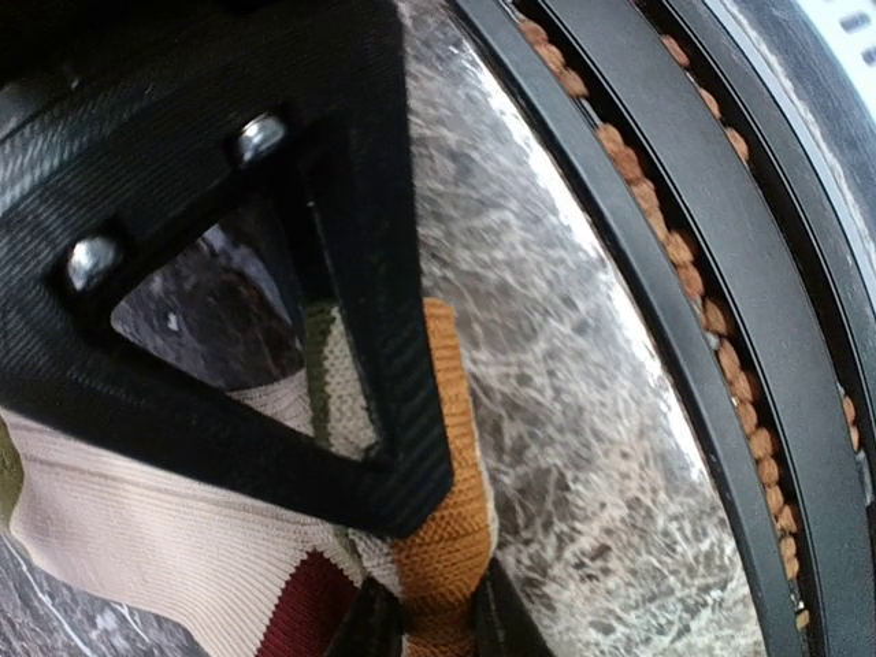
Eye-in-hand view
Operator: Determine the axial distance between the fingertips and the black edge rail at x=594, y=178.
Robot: 3.5 cm.
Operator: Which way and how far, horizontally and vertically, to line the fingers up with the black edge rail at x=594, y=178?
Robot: Right: 3.3 cm; up: 7.9 cm.
